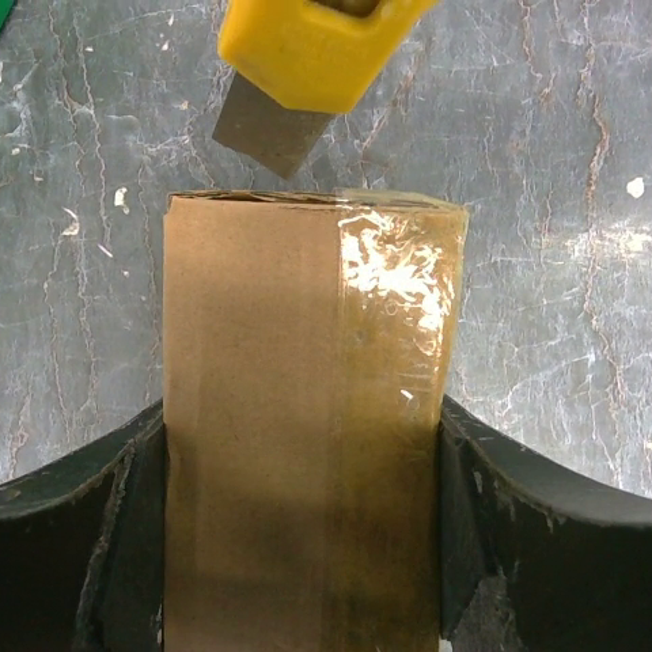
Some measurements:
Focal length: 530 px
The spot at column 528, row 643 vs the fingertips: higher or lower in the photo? In the photo, the spot at column 528, row 643 appears lower than the fingertips.
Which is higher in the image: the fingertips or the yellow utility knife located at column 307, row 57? In the image, the yellow utility knife located at column 307, row 57 appears higher than the fingertips.
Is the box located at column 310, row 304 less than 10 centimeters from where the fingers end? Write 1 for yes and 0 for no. 1
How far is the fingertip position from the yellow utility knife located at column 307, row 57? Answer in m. About 0.097 meters from the yellow utility knife located at column 307, row 57.
